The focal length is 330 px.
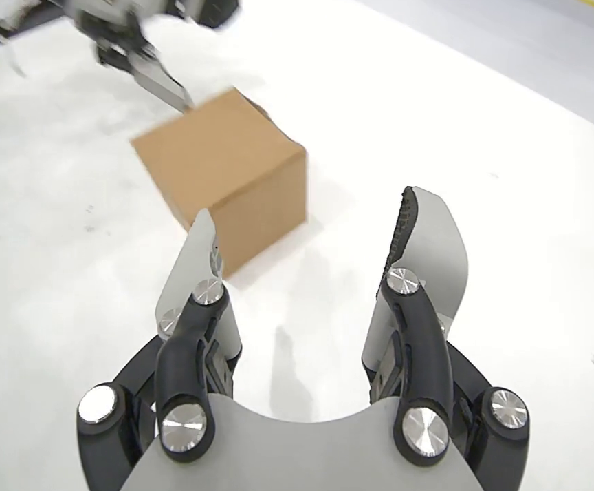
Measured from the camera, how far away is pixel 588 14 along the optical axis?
163.8 cm

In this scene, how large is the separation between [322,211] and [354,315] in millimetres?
88

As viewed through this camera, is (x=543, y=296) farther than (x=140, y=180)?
No

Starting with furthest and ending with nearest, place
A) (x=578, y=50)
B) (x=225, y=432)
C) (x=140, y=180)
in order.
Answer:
(x=578, y=50), (x=140, y=180), (x=225, y=432)

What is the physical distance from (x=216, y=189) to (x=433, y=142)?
218 millimetres

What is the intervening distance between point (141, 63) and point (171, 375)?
10.48 inches

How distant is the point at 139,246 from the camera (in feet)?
0.863

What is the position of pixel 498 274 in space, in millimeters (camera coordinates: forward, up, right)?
(241, -25, 147)

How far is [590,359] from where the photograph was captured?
8.30 inches

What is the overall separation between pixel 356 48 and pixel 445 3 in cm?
190.7

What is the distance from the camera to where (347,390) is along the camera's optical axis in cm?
21.1

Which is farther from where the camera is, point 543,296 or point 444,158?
point 444,158

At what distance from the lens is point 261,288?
0.800ft

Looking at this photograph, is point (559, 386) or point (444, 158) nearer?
point (559, 386)

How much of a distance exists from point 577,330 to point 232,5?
14.69 inches

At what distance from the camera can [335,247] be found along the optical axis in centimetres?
25.6

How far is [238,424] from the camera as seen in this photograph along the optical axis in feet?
0.214

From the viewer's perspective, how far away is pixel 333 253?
255 mm

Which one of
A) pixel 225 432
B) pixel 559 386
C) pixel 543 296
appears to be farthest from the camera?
pixel 543 296

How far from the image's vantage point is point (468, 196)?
0.274 meters

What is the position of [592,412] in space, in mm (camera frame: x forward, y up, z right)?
(196, -106, 183)

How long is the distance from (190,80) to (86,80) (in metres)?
0.121

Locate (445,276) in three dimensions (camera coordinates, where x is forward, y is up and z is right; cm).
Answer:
(8.6, -0.9, 3.7)
